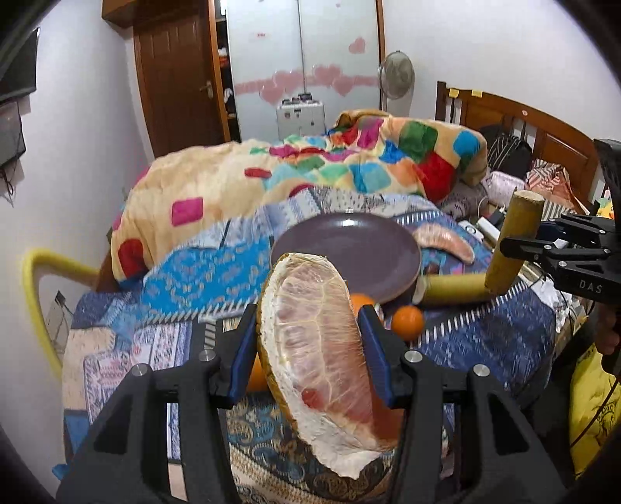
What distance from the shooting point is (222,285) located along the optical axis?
0.300 meters

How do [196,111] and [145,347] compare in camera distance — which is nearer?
[145,347]

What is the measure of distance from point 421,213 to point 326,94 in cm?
195.0

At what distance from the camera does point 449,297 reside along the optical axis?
22.6cm

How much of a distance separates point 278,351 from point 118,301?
1.888 feet

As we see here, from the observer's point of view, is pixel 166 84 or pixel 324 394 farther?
pixel 166 84

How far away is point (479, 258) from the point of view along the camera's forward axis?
0.967 ft

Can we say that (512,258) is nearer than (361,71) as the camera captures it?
Yes

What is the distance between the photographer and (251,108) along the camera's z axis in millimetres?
1737

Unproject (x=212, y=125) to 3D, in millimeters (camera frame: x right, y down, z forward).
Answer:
(-1067, -1343, 2160)

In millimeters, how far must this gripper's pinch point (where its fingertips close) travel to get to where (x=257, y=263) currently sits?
213

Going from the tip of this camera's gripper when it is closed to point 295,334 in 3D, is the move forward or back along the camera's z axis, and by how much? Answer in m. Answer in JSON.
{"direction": "back", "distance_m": 0.032}

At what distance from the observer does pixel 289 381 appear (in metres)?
0.087

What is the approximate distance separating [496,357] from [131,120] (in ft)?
9.689

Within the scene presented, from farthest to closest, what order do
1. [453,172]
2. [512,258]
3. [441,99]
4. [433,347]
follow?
[441,99], [453,172], [433,347], [512,258]

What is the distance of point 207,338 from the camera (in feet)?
0.775

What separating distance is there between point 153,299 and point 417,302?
347 millimetres

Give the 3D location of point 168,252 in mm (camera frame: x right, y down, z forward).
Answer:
(-361, 6, 527)

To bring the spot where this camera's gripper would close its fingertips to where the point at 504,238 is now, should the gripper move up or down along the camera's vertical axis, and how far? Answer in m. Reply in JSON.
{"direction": "up", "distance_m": 0.045}

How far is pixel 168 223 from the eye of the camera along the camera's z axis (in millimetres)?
534

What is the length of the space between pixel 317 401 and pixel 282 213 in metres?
0.462

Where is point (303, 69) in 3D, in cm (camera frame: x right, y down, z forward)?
(-6.9, -155.8, 163.4)

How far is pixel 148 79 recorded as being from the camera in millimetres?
1581

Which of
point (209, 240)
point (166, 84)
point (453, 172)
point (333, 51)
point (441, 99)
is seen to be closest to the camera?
point (209, 240)

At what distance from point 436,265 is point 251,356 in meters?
0.270

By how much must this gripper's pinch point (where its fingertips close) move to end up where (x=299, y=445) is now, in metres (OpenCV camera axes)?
(-0.010, 0.122, 0.013)

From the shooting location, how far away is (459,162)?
591 millimetres
